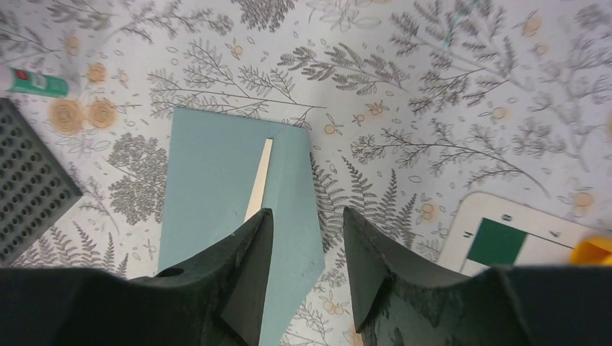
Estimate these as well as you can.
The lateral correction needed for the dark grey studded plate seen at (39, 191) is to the left.
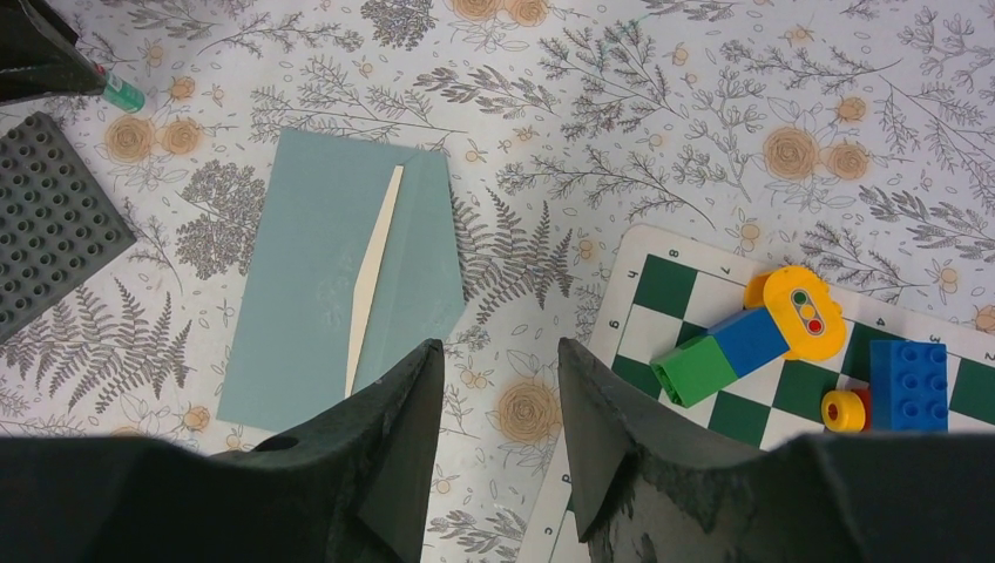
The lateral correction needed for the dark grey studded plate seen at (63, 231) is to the left.
